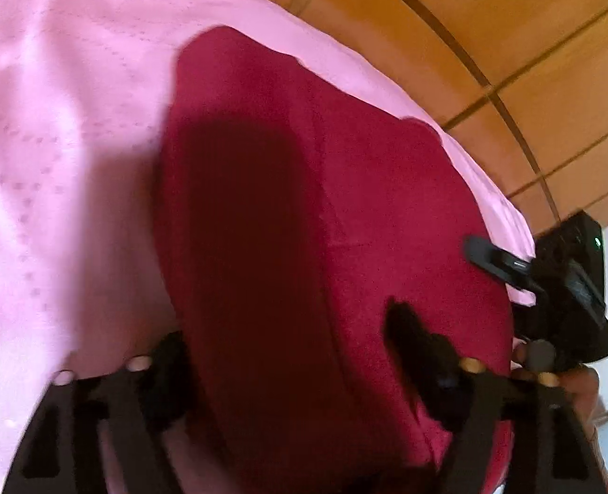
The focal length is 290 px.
Between point column 164, row 242 and point column 330, row 3, how far is it? (Unit: millimeters) Tell me briefly. -> They're about 452 mm apart.
Tell me the distance between point column 470, row 91 and point column 53, row 301. (Unit: millimeters) Tell me briefly. -> approx 662 mm
How far is point column 75, row 245 away from point column 450, row 22? (Unit: millimeters) Tell me briefly. -> Just about 564 mm.
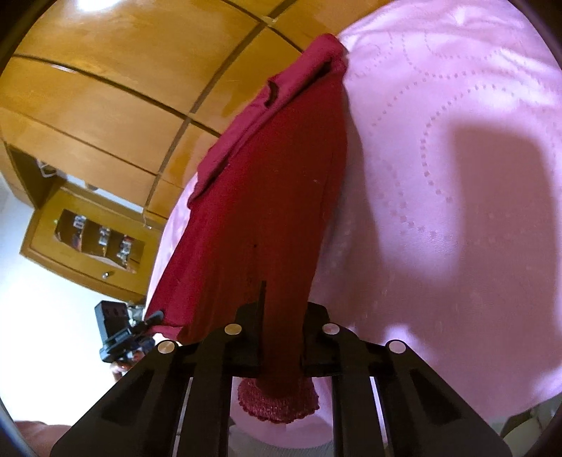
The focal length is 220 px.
Between point column 149, row 271 and point column 379, row 294, how far is it? (Unit: millimeters) Tell me briefly. -> They're about 2641 mm apart.
Tell me the distance between point column 115, row 359 and point column 132, row 302. (Unit: millimeters) Tell me briefly. -> approx 2221 mm
How far is point column 359, row 173 away from point column 457, row 153? (Unit: millimeters) Tell me briefly. -> Just about 77 mm.
